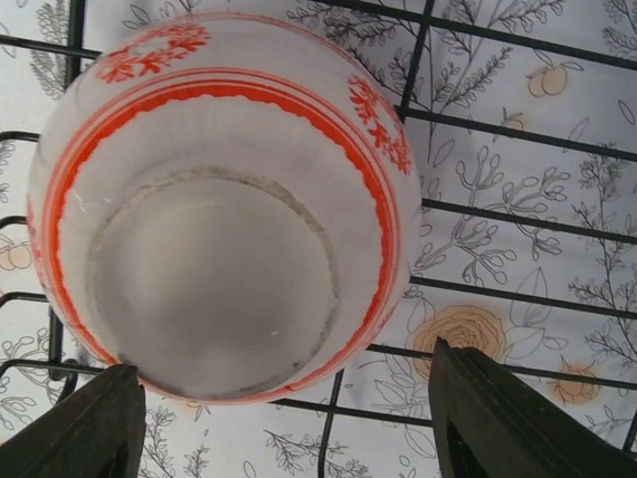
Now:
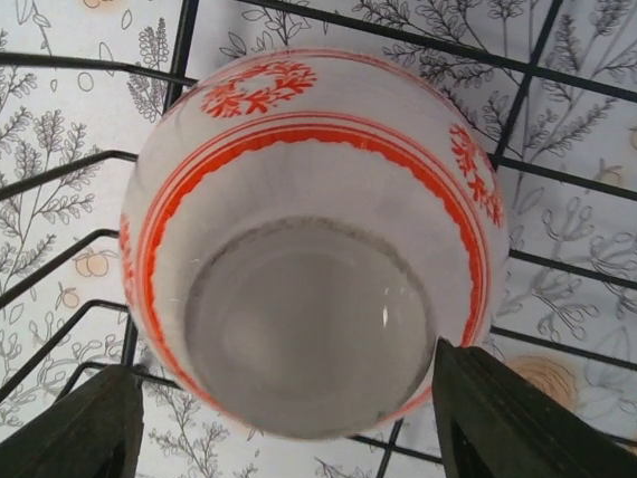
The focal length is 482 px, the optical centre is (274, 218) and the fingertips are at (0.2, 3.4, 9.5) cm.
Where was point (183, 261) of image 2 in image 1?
[85, 230]
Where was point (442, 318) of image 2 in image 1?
[351, 264]
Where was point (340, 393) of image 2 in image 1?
[253, 347]
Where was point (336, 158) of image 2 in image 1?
[232, 111]
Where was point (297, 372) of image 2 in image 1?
[207, 328]
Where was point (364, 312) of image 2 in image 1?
[267, 261]
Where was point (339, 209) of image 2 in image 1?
[235, 160]
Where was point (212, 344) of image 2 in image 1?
[118, 307]
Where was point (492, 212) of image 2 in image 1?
[396, 159]
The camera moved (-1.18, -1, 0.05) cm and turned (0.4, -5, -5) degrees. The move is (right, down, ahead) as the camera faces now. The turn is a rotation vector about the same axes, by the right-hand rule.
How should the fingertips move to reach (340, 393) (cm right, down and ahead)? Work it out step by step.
Same point in image 1: (253, 347)
Lens distortion: small
Without the rotation = (253, 347) rotated by (-0.4, 5, 5) degrees = (284, 350)
Disparity in x = 284 - 340 = -56 px
Pixels from centre = 284 - 274 = 10 px
Depth = (focal length * move right - pixels from centre * move ahead) / disparity = (482 * (-1.18) - 10 * 0.05) / (-56) = (-568.76 - 0.5) / (-56) = -569.26 / (-56) = 10.2 cm
Right of the camera = (x - centre x) * depth / focal length = (340 - 274) * 10.2 / 482 = 1.4 cm
Down from the camera = (y - centre y) * depth / focal length = (393 - 218) * 10.2 / 482 = 3.7 cm
From the fingertips = (right, down, depth) - fingertips = (1.4, 3.7, 10.2) - (0.2, 3.4, 9.5) = (1.2, 0.3, 0.7) cm
Would closing now pinch that exact spot? yes
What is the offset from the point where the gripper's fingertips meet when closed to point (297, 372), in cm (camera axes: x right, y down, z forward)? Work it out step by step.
Same point in image 1: (207, 328)
Lens distortion: small
Without the rotation = (207, 328) rotated by (-0.4, 5, 5) degrees = (240, 326)
Disparity in x = 240 - 297 = -57 px
Pixels from centre = 240 - 274 = -34 px
Depth = (focal length * move right - pixels from centre * move ahead) / disparity = (482 * (-1.18) - (-34) * 0.05) / (-57) = (-568.76 - (-1.7)) / (-57) = -567.06 / (-57) = 9.9 cm
Right of the camera = (x - centre x) * depth / focal length = (297 - 274) * 9.9 / 482 = 0.5 cm
Down from the camera = (y - centre y) * depth / focal length = (372 - 218) * 9.9 / 482 = 3.2 cm
From the fingertips = (right, down, depth) - fingertips = (0.5, 3.2, 9.9) - (0.2, 3.4, 9.5) = (0.3, -0.2, 0.4) cm
Would closing now pinch that exact spot? yes
